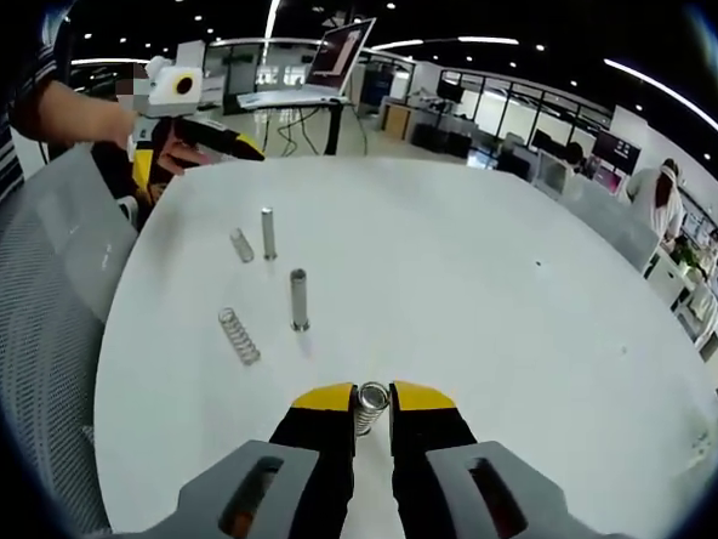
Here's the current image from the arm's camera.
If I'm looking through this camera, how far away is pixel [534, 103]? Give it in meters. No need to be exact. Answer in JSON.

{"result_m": 3.43}

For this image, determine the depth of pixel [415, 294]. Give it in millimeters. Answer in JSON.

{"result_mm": 260}

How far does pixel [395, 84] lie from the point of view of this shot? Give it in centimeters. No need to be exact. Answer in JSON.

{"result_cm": 464}

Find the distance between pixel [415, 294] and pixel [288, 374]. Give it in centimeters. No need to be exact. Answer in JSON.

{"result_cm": 15}

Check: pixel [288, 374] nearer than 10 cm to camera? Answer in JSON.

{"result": false}

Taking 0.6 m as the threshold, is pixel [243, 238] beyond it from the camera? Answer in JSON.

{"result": false}

